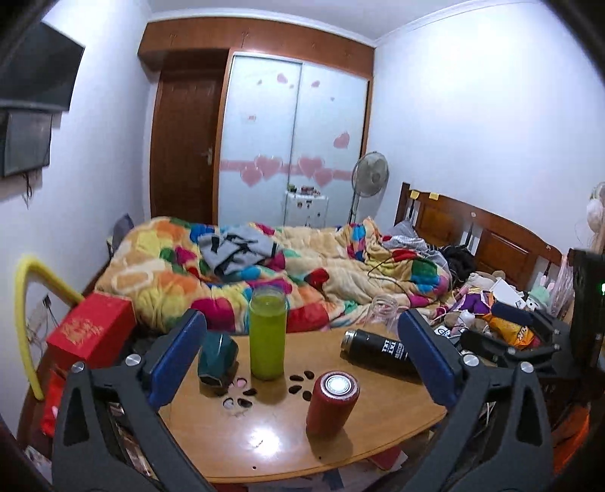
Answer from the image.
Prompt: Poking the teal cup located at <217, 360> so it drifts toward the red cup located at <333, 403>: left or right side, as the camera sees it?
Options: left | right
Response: left

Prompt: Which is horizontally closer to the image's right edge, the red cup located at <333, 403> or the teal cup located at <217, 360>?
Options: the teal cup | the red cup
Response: the red cup

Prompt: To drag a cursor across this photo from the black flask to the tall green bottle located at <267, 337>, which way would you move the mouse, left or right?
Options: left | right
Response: left

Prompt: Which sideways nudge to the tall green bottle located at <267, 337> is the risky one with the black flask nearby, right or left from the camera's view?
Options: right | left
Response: right

